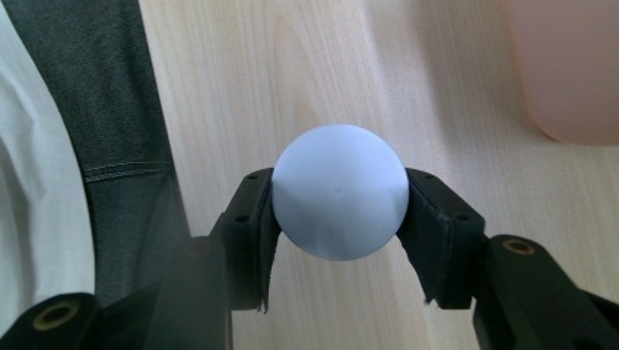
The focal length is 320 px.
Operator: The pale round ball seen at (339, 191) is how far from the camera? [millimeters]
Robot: I'd estimate 81mm.
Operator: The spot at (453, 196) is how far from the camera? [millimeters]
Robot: I'd estimate 81mm.
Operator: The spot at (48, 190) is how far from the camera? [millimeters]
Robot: I'd estimate 232mm.
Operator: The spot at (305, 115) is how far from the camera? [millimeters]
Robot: I'd estimate 158mm.
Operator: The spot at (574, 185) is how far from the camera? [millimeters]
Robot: I'd estimate 145mm.
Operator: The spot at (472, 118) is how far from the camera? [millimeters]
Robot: I'd estimate 148mm.
